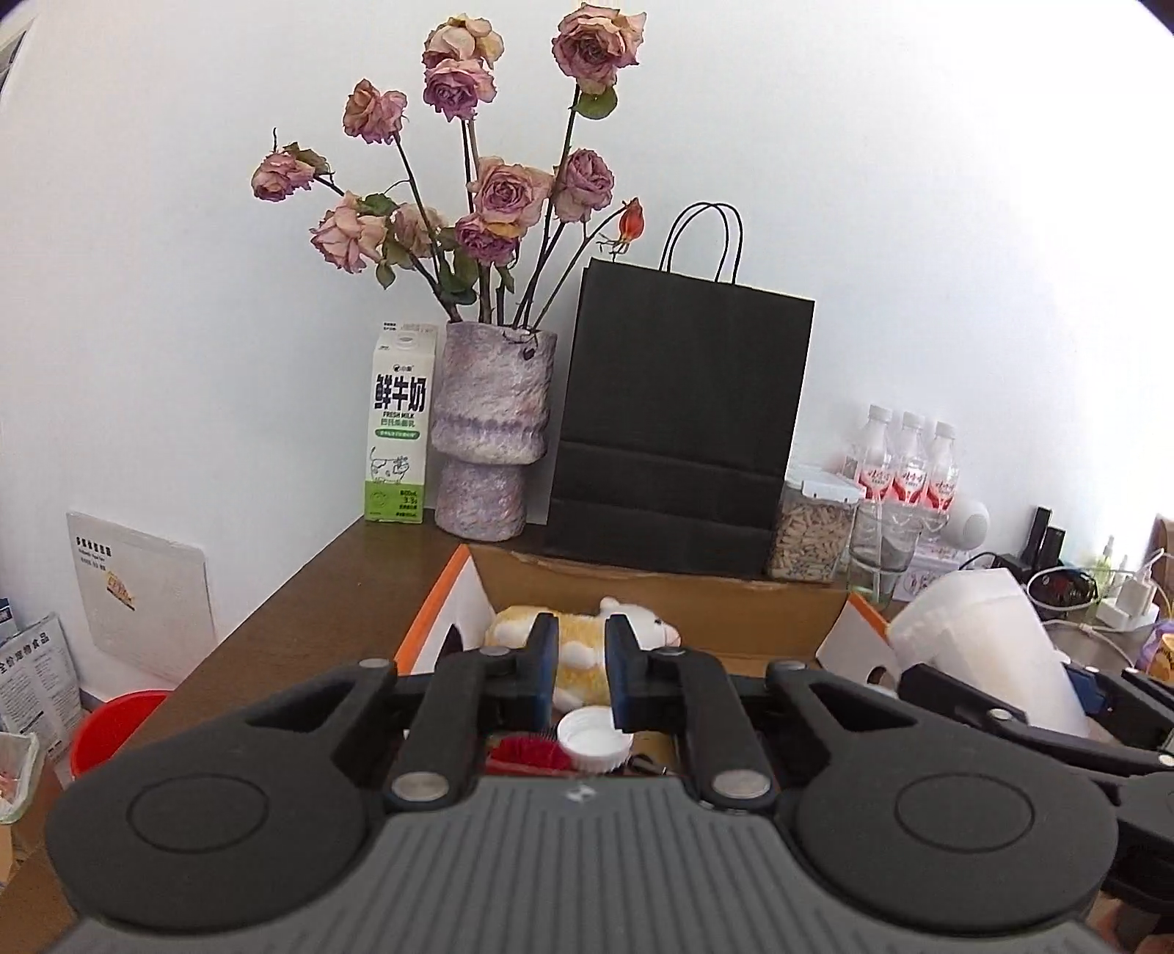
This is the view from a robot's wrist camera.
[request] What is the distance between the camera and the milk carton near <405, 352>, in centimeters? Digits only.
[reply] 58.4
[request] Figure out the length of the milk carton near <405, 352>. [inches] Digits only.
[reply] 9.2
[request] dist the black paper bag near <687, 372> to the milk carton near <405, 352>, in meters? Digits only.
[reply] 0.314
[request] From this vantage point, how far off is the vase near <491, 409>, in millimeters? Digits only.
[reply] 567
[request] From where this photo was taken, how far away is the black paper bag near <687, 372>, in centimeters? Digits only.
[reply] 57.1
